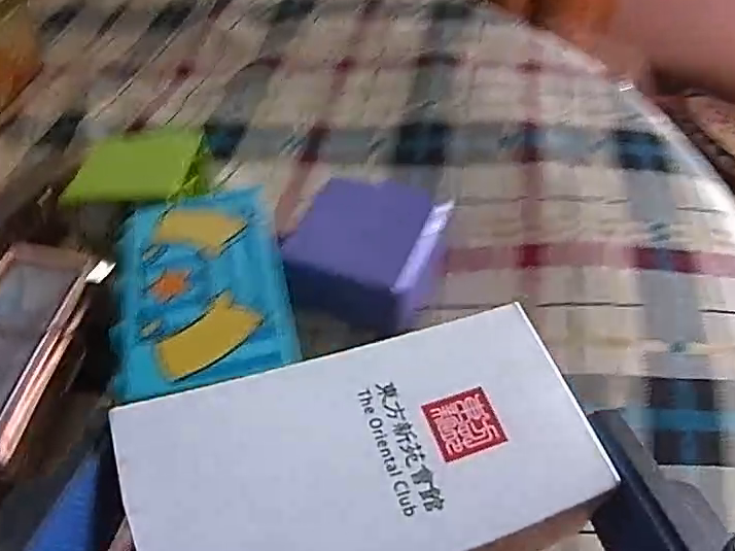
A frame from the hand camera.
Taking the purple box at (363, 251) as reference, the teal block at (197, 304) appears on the left side in the photo.
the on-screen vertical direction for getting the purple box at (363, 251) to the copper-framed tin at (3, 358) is down
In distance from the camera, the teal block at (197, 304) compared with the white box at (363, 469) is farther.
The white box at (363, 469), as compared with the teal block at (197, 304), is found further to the right in the image.
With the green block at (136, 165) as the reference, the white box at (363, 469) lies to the right in the picture.
